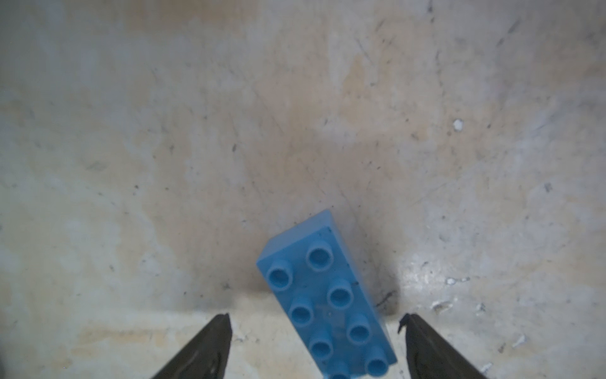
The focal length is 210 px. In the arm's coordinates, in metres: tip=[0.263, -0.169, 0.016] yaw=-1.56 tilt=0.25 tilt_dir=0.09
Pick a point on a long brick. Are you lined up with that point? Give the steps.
Long brick: pixel (327, 305)
Spot straight below the gripper: (309, 318)
Gap right in the image ≈ 0.007 m
Gap up in the image ≈ 0.017 m
Image right, in the arm's axes = (cos(yaw), sin(yaw)) = (cos(-1.56), sin(-1.56)) = (0.011, -1.000)
Image up, in the arm's axes = (-sin(yaw), cos(yaw)) = (1.000, 0.011)
Move = gap right × image right + gap up × image up = 0.007 × (0.011, -1.000) + 0.017 × (1.000, 0.011) = (0.017, -0.007) m
Target = tip + move = (0.263, -0.169) + (0.017, -0.007) = (0.280, -0.176) m
Length of the move = √(0.017² + (-0.007)²) = 0.018 m
Lined up (within 0.02 m)? 0.018 < 0.02, so yes
